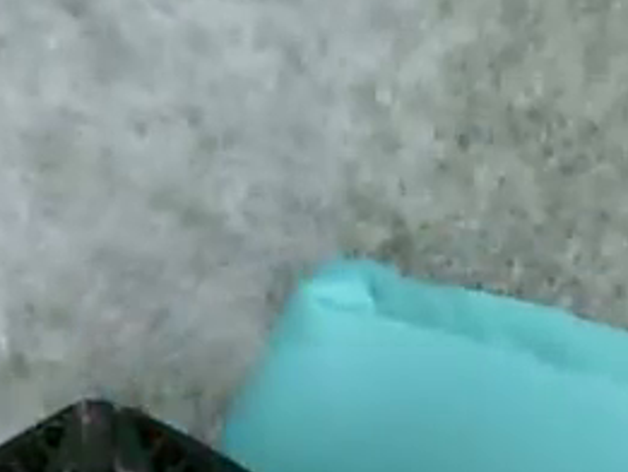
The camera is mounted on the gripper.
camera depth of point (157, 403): 121 millimeters.
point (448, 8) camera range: 123 millimeters.
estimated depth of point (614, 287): 134 millimeters.
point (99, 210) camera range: 116 millimeters.
